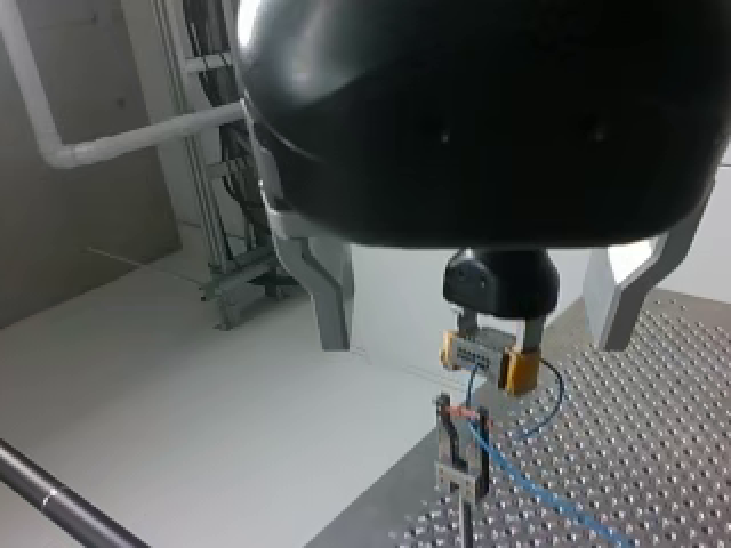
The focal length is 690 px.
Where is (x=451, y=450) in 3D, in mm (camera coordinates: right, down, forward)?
(51, 105, 406)

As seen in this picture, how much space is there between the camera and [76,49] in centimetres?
257.6

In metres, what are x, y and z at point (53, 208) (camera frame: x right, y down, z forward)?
(-1.090, -0.227, 2.548)

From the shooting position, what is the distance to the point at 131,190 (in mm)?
2749

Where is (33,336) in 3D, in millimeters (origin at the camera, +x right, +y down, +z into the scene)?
(-1096, 210, 2396)

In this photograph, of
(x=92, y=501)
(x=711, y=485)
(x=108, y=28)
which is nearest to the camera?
(x=711, y=485)

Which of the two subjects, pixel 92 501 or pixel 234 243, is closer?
pixel 92 501

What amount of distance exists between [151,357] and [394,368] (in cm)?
76.2

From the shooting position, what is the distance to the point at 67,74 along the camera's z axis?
8.438 feet

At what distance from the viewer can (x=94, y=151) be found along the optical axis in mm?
1783

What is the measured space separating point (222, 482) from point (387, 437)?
0.391m

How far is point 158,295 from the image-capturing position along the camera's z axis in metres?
2.566

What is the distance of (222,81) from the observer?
7.025 ft

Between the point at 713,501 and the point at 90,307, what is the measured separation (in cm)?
238.7

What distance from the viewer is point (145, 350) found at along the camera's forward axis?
2.214 m

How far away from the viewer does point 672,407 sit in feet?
2.051

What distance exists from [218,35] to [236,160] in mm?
363

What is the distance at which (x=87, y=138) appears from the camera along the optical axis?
8.772 feet

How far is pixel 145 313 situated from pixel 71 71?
2.975 feet

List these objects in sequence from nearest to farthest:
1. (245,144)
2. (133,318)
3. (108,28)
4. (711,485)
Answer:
(711,485) < (245,144) < (133,318) < (108,28)

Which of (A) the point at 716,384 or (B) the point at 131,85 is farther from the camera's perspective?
(B) the point at 131,85

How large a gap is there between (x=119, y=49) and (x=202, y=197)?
0.925 metres
